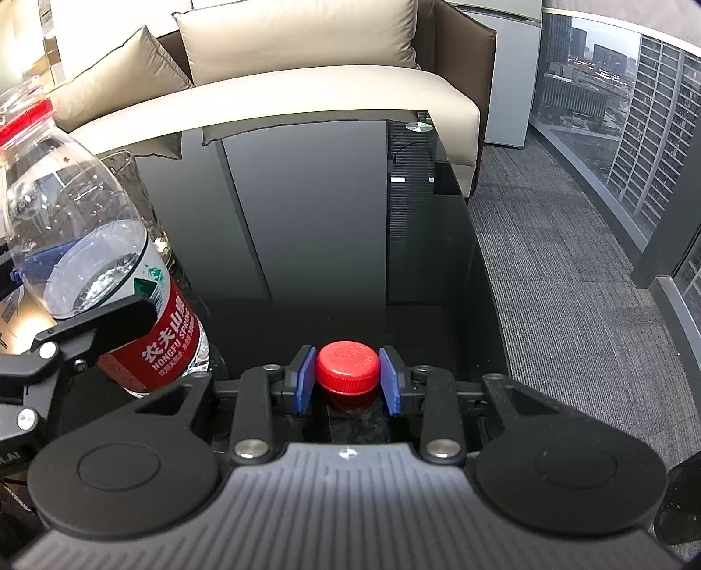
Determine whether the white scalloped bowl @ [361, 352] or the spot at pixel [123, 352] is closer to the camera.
no white scalloped bowl in this image
Locate a beige sofa and estimate the distance from the camera (cm).
[307, 88], 83.1 cm
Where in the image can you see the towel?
no towel visible
